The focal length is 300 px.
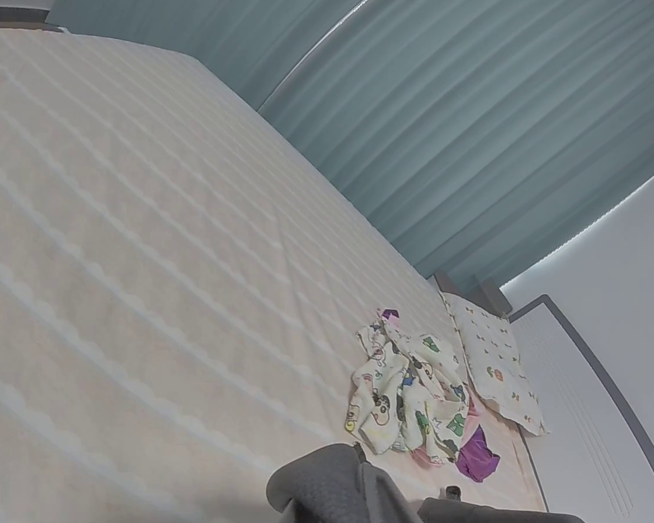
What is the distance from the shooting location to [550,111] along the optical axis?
127.7cm

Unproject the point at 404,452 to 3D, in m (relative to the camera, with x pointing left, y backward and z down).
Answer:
(-0.129, -0.433, 0.317)

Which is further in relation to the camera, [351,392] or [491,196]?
[491,196]

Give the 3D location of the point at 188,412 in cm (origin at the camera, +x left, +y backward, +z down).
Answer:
(13.5, -25.2, 13.9)

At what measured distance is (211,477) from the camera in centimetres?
22.1

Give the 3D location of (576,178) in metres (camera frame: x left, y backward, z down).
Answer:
(-1.385, -1.396, -0.531)

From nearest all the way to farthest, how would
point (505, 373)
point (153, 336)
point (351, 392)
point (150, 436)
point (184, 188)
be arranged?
point (150, 436) → point (153, 336) → point (351, 392) → point (184, 188) → point (505, 373)

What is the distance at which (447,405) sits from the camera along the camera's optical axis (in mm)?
455

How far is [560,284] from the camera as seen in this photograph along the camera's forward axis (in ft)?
4.493

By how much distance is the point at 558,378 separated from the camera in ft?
3.277

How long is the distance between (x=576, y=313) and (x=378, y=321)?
1198mm

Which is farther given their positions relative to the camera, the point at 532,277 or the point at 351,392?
the point at 532,277

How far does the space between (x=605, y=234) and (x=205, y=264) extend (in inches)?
77.19

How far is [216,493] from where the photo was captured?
212 mm

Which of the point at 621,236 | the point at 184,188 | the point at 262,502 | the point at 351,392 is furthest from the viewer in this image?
the point at 621,236

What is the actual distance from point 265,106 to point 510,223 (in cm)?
146.0

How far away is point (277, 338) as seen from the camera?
1.361 ft

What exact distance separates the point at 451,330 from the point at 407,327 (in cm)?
44.4

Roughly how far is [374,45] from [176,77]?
3.049 feet

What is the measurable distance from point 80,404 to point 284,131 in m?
1.547

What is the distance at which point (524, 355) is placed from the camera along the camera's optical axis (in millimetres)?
1208

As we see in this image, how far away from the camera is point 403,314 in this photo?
0.860 m
